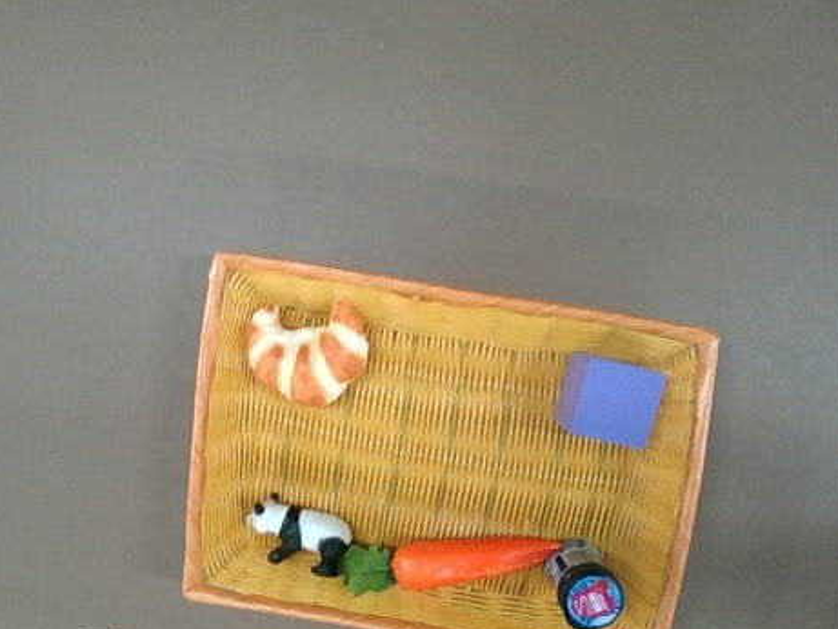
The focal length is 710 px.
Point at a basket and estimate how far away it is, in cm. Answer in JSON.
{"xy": [444, 442], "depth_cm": 61.3}
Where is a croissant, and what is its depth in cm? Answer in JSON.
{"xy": [309, 364], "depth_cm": 56.6}
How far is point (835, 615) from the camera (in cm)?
61.3
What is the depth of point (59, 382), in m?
0.635
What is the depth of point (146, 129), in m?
0.604
